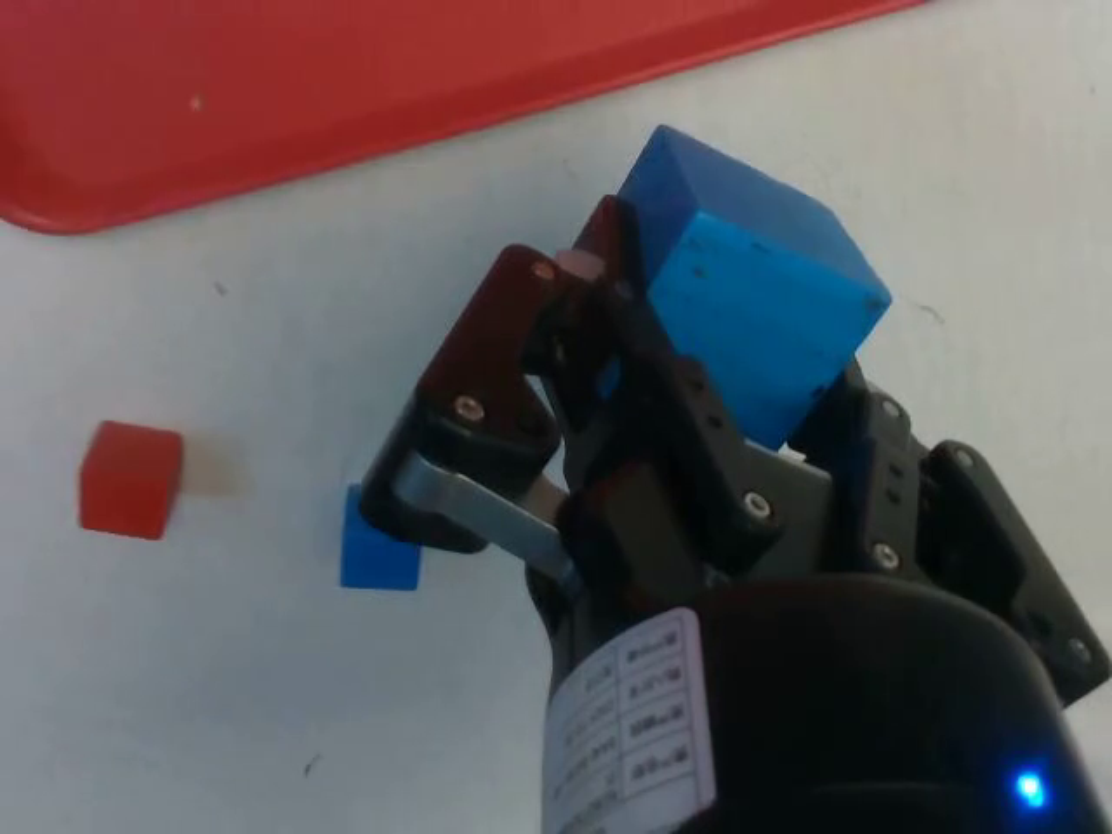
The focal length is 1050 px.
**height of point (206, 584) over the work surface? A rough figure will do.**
0 centimetres.

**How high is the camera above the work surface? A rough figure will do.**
34 centimetres.

